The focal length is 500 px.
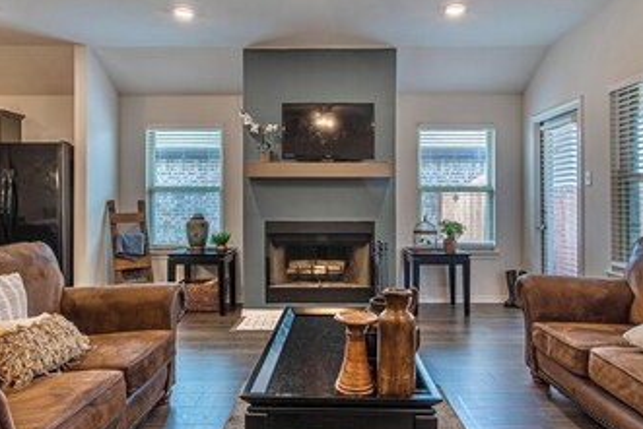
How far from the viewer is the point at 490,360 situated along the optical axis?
3668mm

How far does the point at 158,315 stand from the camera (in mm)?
2830

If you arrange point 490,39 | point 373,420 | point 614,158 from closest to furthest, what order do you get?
point 373,420 → point 614,158 → point 490,39

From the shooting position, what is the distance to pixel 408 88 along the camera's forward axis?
226 inches

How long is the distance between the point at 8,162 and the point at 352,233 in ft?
11.6

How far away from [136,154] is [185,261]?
1605 millimetres

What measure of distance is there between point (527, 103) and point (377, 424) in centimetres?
499

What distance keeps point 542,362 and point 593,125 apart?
2349 mm

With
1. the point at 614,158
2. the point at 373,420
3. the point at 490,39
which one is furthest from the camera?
the point at 490,39

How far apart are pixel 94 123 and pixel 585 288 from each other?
4730 millimetres

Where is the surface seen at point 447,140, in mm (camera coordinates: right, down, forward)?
(1476, -867, 5852)

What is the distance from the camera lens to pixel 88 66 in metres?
5.13

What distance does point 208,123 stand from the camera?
5971 mm

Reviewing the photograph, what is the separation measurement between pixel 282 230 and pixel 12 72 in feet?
11.1

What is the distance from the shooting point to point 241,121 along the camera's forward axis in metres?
5.86

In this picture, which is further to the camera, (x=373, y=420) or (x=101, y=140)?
(x=101, y=140)

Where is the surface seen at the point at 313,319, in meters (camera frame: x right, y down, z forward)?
(-0.04, 0.58, 2.80)

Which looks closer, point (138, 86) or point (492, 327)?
point (492, 327)

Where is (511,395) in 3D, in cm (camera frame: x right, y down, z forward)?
(114, 108, 301)

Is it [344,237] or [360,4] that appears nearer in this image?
[360,4]

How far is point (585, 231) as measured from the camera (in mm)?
4429

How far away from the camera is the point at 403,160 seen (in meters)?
5.84

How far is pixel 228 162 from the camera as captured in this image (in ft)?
19.7
